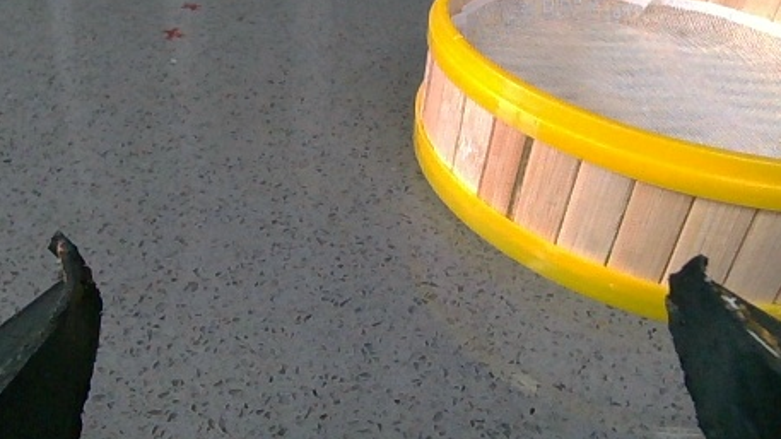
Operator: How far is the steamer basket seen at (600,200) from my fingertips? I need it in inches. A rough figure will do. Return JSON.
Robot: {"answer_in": 6}
